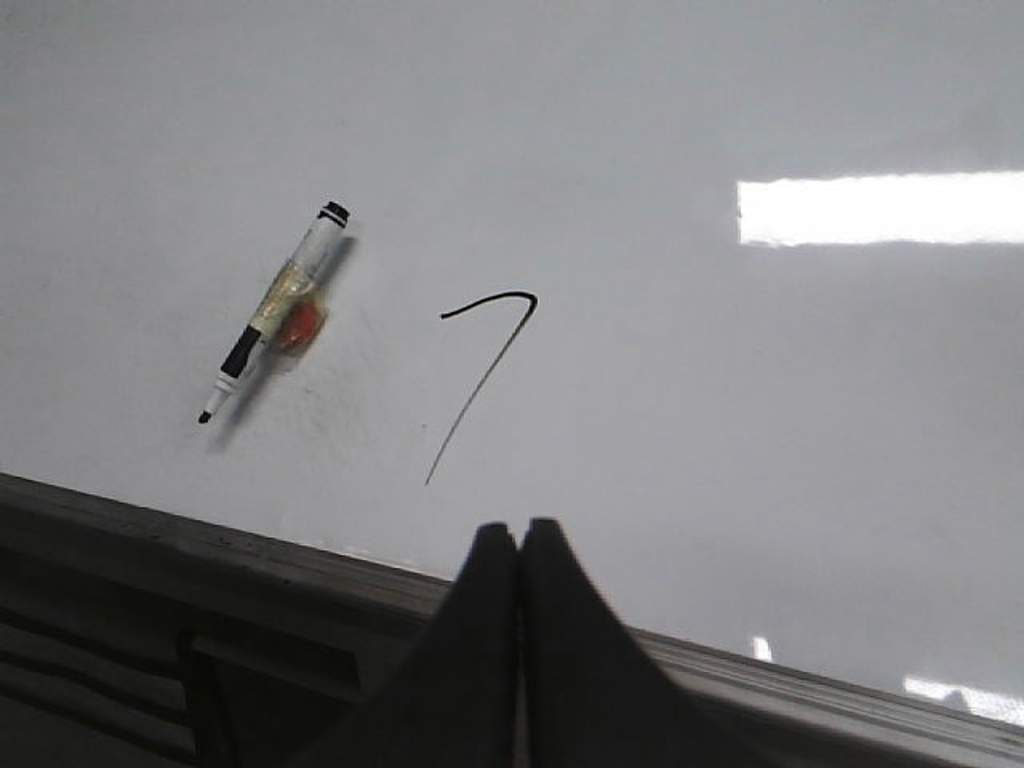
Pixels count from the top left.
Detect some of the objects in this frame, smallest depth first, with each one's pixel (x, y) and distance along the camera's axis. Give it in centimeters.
- white marker: [298, 276], 42.4 cm
- red plastic object: [304, 320], 43.1 cm

